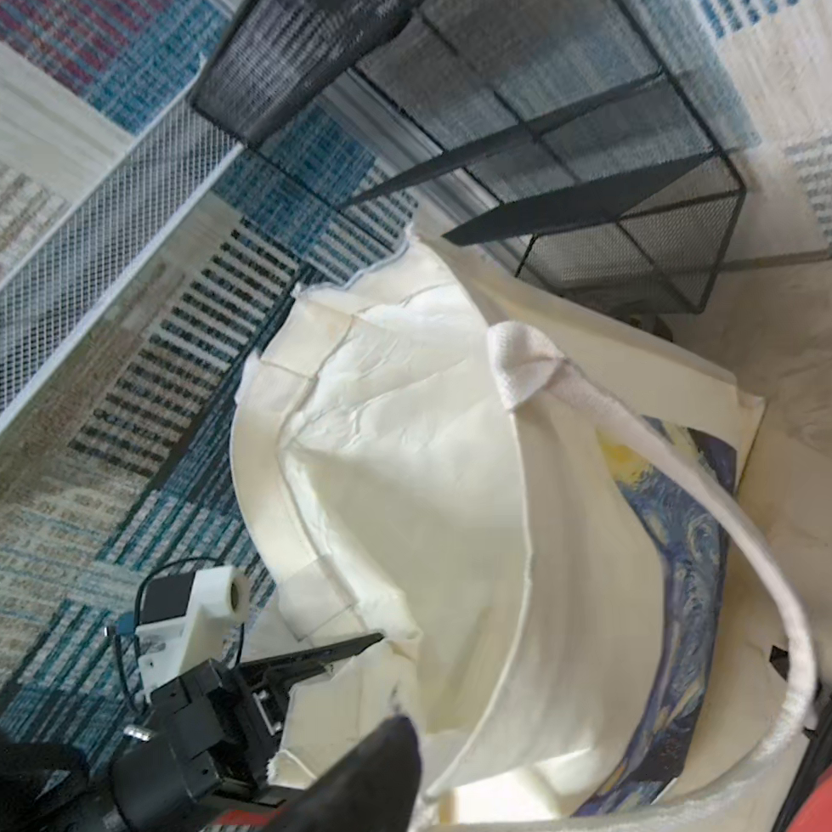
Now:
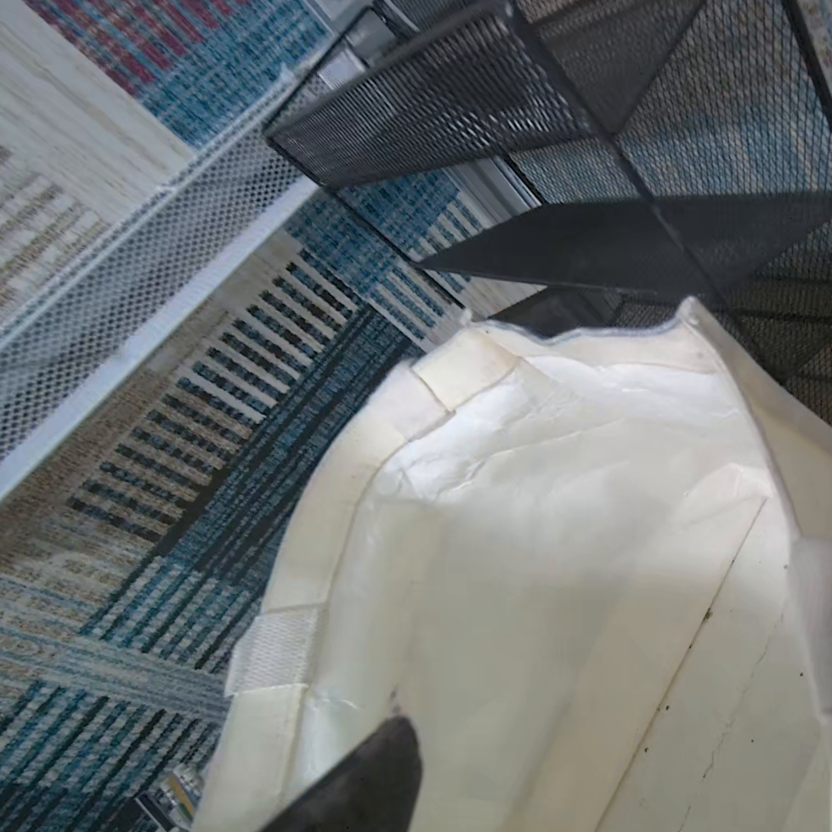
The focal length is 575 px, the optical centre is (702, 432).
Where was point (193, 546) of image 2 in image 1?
[183, 480]
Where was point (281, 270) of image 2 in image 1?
[226, 237]
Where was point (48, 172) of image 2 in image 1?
[16, 165]
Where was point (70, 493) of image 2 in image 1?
[71, 436]
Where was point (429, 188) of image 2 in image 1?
[348, 157]
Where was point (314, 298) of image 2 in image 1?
[259, 260]
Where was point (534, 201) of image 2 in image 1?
[435, 150]
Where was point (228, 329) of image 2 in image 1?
[187, 290]
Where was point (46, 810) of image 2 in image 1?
[88, 714]
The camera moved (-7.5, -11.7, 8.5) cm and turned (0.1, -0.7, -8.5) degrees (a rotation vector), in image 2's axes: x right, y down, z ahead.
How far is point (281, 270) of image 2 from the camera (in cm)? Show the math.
In image 1: (226, 237)
Lens distortion: small, but non-square pixels can throw off triangulation
Depth by eye ≈ 48.4 cm
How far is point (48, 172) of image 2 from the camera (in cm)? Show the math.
In image 1: (16, 165)
Lens distortion: small, but non-square pixels can throw off triangulation
Depth by eye ≈ 38.1 cm
